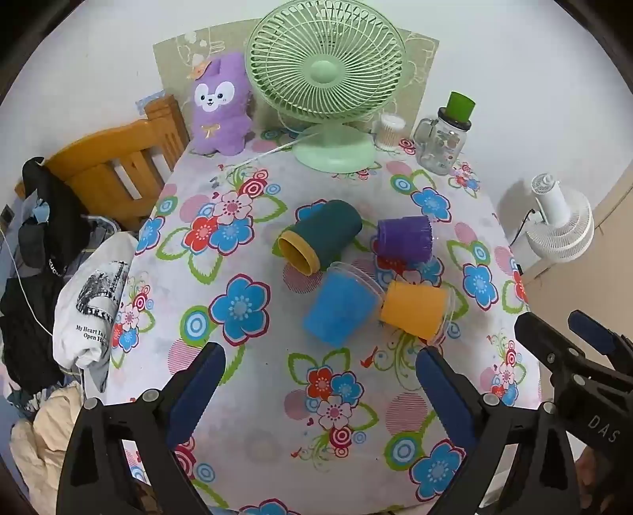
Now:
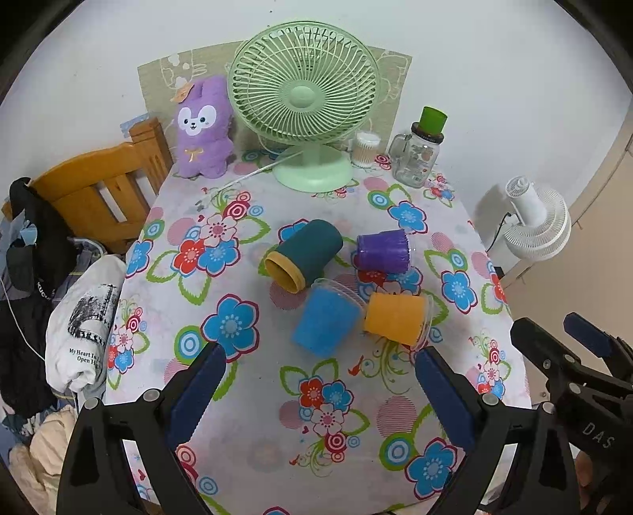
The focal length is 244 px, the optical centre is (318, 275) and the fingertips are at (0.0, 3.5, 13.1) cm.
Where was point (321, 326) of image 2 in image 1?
[335, 313]
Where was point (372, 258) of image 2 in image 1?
[393, 244]
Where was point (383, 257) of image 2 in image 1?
[404, 244]
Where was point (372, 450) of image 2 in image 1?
[378, 447]
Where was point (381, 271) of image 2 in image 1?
[401, 259]
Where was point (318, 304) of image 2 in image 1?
[333, 289]
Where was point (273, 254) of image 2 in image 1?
[288, 233]
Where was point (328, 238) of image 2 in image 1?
[347, 220]
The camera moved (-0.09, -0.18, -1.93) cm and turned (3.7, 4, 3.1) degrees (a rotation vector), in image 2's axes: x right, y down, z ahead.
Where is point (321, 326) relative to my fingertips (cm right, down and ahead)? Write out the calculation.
Match in image 1: (335, 313)
Lens distortion: small
Corrected for the turn = (335, 313) rotated by (-3.7, -4, -3.1) degrees = (321, 329)
Parallax in y = 329 - 326 = 3 px, too small to triangulate
Depth by eye: about 27.5 cm
Right of the camera = (x - centre x) * depth / focal length = (321 - 318) * 27.5 / 244 = 0.3 cm
Down from the camera = (y - centre y) * depth / focal length = (326 - 275) * 27.5 / 244 = 5.7 cm
From the fingertips = (right, down, depth) - fingertips = (0.3, 5.7, 27.5) - (0.0, 3.5, 13.1) = (0.3, 2.2, 14.4) cm
Between the fingers? no
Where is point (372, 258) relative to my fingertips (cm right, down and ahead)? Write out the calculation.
Match in image 1: (393, 244)
Lens distortion: small
Corrected for the turn = (393, 244) rotated by (-3.7, -4, -3.1) degrees = (373, 257)
Parallax in x = 373 - 372 = 1 px, too small to triangulate
Depth by eye: about 34.2 cm
Right of the camera: about 7.8 cm
Down from the camera: about -2.4 cm
From the fingertips = (right, down, depth) - fingertips = (7.8, -2.4, 34.2) - (0.0, 3.5, 13.1) = (7.8, -5.9, 21.1) cm
Between the fingers? no
